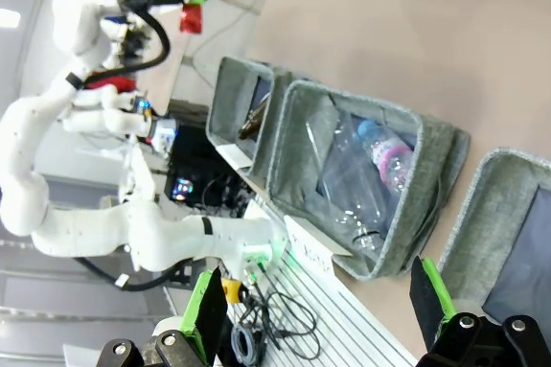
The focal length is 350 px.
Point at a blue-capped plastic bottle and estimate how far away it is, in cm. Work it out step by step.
Location: (386, 150)
Endpoints: (372, 162), (405, 144)
Size in pixels = sqrt((405 - 372)^2 + (162 - 144)^2) = 38 px
True size: about 5.2 cm
Depth = focal length * true size / size in pixels = 350 * 5.2 / 38 = 47.9 cm
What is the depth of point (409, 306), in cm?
46.4
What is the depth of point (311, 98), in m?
0.587
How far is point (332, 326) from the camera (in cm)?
74.0
